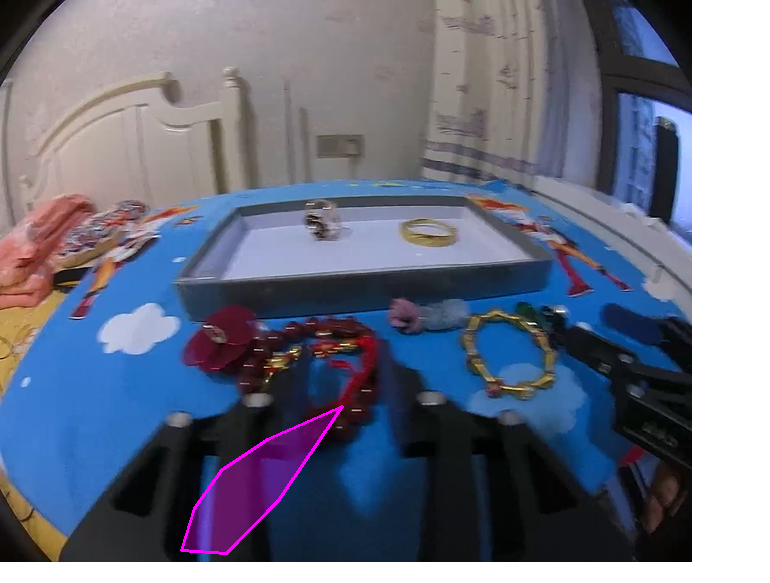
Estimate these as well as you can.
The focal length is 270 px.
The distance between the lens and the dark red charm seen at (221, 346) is 4.9 inches.
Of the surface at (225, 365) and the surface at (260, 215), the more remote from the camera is the surface at (260, 215).
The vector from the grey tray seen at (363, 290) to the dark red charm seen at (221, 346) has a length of 3.6 inches.
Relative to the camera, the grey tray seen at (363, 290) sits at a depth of 6.5 inches.
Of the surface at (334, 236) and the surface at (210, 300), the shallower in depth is the surface at (210, 300).
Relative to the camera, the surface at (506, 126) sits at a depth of 20.0 inches.
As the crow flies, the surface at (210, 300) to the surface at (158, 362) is 2.2 inches.
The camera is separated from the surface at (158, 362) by 5.3 inches.
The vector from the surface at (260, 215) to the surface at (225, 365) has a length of 8.6 inches.
